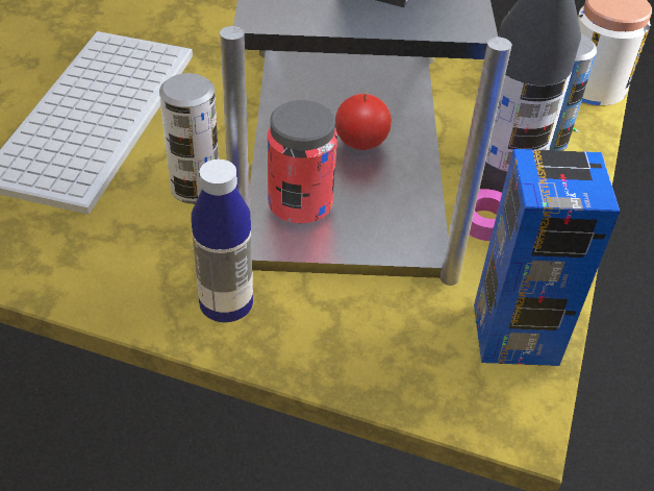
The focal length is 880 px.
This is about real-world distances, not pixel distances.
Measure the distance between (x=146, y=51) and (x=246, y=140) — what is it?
408 mm

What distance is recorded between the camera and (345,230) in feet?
2.911

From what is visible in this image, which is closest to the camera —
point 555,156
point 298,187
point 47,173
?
point 555,156

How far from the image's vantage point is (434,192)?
0.933 metres

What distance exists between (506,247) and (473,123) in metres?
0.105

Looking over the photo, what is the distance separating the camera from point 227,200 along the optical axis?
2.376 ft

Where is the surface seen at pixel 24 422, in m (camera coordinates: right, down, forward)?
(-0.511, 0.299, 1.477)

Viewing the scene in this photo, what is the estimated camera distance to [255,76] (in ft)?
3.572

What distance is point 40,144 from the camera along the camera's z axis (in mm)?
957

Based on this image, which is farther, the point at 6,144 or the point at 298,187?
the point at 6,144

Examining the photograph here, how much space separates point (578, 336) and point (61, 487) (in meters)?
0.924

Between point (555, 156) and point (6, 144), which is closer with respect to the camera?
point (555, 156)

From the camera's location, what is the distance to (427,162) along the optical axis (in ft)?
3.171

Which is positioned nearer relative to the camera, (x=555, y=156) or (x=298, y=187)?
(x=555, y=156)

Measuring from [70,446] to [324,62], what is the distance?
788mm

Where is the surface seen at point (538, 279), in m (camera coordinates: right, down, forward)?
(0.172, 0.028, 0.716)

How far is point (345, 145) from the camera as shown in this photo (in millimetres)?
981

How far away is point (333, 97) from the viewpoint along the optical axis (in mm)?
1041

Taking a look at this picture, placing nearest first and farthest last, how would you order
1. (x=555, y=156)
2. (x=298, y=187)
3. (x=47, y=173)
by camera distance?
(x=555, y=156), (x=298, y=187), (x=47, y=173)

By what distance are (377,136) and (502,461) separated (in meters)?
0.377

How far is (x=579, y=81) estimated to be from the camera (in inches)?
36.65

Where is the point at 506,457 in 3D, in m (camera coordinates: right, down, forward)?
(0.149, 0.175, 0.732)

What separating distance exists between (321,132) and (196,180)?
0.513ft
